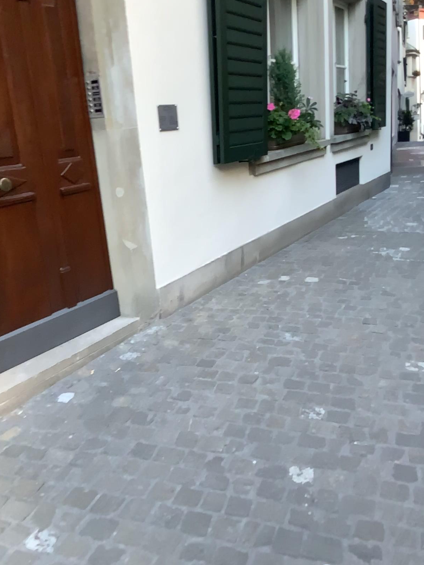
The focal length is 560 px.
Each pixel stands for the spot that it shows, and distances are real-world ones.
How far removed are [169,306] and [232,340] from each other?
623mm

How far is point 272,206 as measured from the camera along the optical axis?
15.9ft

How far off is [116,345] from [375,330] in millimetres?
1469

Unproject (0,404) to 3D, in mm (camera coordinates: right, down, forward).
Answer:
(-949, 546, 2489)

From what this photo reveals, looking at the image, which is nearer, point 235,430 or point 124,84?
point 235,430

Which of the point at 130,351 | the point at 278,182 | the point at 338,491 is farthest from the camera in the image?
the point at 278,182

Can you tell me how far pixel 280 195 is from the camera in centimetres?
498

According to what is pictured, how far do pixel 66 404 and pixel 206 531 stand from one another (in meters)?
1.05

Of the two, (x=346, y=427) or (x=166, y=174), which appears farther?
(x=166, y=174)

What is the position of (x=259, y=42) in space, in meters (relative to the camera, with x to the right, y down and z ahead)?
(0.35, -1.76, 4.13)

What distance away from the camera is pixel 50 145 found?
113 inches

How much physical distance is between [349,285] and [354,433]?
6.21 feet

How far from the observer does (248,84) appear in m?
4.10

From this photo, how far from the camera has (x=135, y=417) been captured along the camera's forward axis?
7.92 ft

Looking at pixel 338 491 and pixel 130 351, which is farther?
pixel 130 351

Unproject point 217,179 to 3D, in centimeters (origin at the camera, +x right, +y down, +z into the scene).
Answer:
(4, -74, 403)

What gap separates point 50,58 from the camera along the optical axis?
2.81 metres

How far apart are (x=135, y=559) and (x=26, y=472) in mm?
639

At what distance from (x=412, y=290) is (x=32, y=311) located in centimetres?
248

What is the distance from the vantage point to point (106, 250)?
127 inches

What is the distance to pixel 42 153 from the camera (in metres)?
2.83

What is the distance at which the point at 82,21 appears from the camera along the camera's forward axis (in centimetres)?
291

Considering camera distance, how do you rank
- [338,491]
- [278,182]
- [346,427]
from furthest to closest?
[278,182], [346,427], [338,491]
